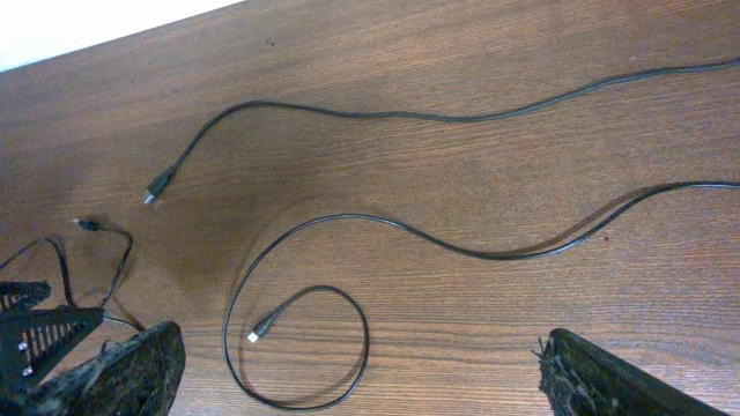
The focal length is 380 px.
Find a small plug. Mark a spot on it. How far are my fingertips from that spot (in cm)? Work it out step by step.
Where the fingertips would meet: at (365, 345), depth ≈ 9.5 cm
Small plug: at (160, 183), depth ≈ 41.8 cm
Forward = object depth - fingertip depth = 41.8 - 9.5 = 32.3 cm
Right of the fingertips ≈ -23.1 cm
Down from the fingertips ≈ -6.2 cm
Distance = √(forward² + right² + down²) = √(32.3² + (-23.1)² + (-6.2)²) = 40.2 cm
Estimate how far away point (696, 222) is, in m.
0.269
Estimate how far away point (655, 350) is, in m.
0.257
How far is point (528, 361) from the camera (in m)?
0.276
